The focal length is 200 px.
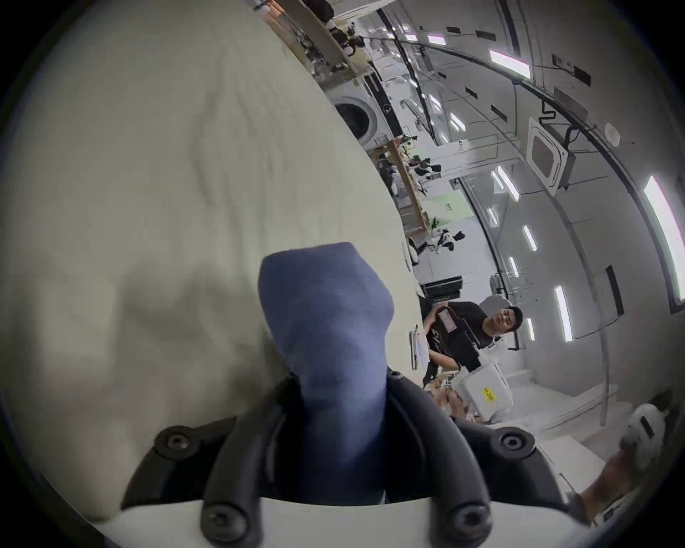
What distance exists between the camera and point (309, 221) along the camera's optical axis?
299 millimetres

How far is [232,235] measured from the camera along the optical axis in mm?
173

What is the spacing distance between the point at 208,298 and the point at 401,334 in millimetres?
635

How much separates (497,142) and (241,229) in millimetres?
8086

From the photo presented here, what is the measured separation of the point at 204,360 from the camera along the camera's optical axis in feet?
0.410

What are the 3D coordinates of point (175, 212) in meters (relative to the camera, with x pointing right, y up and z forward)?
(-0.134, 0.050, 0.121)

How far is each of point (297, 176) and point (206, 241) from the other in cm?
20.3

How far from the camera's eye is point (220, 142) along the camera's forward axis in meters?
0.165

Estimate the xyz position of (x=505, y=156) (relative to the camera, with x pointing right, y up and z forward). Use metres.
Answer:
(5.715, 4.179, 4.822)

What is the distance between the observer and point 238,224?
0.181m

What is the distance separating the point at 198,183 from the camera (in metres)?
0.142

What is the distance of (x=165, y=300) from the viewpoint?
10.7 cm

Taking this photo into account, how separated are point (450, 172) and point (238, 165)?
7.719m

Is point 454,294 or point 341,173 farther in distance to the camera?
point 454,294

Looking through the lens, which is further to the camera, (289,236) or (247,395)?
(289,236)

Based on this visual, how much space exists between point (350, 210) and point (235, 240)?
351 millimetres

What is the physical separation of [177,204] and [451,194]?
20.928 feet

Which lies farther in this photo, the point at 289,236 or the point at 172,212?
the point at 289,236

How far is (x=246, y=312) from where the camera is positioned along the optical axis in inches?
6.79

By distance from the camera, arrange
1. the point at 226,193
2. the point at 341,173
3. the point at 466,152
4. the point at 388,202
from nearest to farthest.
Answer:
the point at 226,193 < the point at 341,173 < the point at 388,202 < the point at 466,152

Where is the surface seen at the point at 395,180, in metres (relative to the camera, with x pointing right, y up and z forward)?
(1.267, 2.282, 4.480)

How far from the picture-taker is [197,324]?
0.127 m

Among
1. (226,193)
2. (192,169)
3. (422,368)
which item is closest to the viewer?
(192,169)
